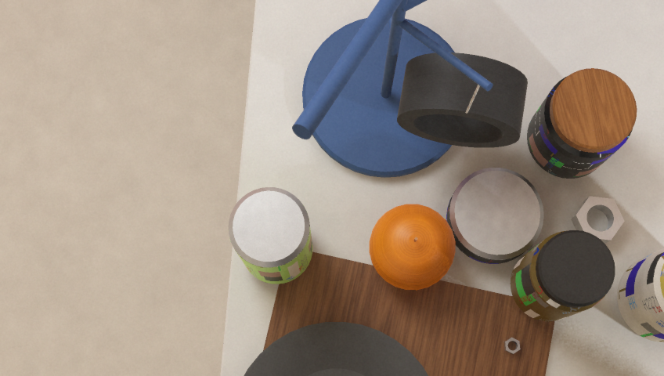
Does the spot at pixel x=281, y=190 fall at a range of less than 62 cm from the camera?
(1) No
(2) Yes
1
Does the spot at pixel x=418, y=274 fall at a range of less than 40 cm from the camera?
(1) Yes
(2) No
2
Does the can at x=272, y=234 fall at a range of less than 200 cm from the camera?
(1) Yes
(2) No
1
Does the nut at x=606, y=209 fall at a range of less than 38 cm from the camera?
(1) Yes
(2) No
2
